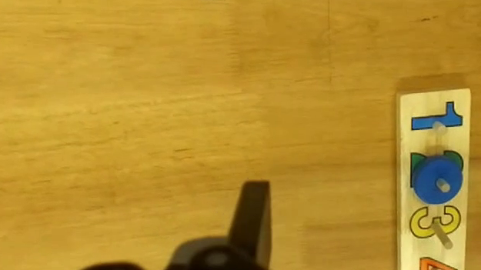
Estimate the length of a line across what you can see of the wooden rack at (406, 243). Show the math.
Actual size ≈ 5.7 cm
Opposite edges: (397, 209), (467, 209)
Apparent size = 467 - 397 = 70 px
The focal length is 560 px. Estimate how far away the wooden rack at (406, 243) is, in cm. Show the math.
Depth = focal length * actual size / apparent size = 560 * 5.7 / 70 = 45.6 cm
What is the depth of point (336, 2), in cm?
39.2
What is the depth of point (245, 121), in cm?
40.5
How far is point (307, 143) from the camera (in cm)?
41.8
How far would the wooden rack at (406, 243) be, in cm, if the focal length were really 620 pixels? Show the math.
Depth = focal length * actual size / apparent size = 620 * 5.7 / 70 = 50.5 cm
